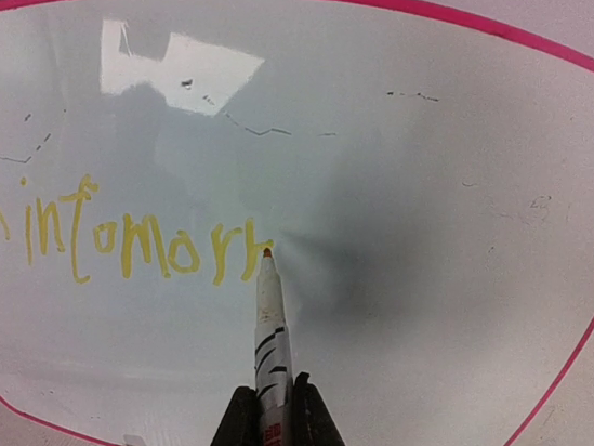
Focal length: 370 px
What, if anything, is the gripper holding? A marker with a whitish body.
Give me the depth of the marker near 272,343. Use mm. No need to be exact. Use a full sentence. The camera is separated from the marker near 272,343 by 100 mm.
How far away does point 2,99 sit from the point where this was shot, in mm? No need to be exact. Use a full sentence. Along the camera's viewing axis, point 2,99 is 125 mm out.
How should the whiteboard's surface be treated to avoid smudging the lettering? Avoid rubbing across the lettering.
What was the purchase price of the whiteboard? The photo cannot show its price.
